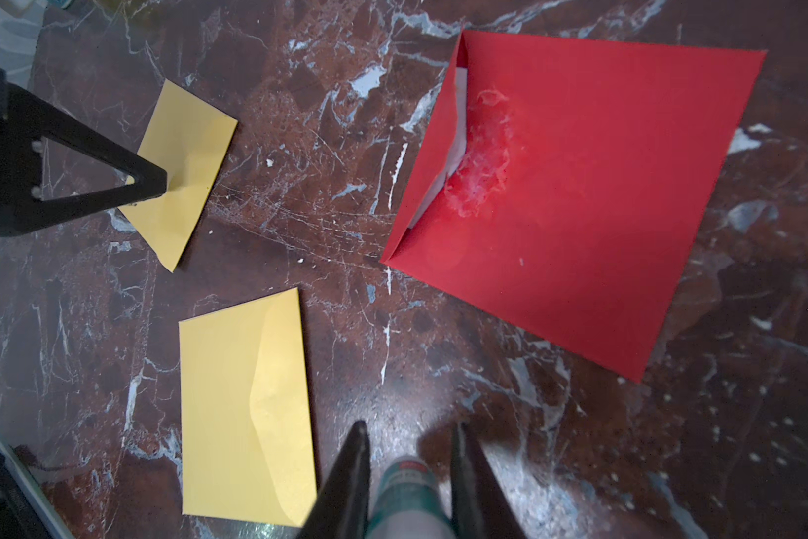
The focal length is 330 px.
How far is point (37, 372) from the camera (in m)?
0.319
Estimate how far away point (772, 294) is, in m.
0.103
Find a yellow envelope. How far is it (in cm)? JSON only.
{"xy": [187, 136], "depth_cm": 25.2}
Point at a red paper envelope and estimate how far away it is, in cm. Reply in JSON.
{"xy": [552, 233], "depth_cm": 13.0}
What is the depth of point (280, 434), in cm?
17.6
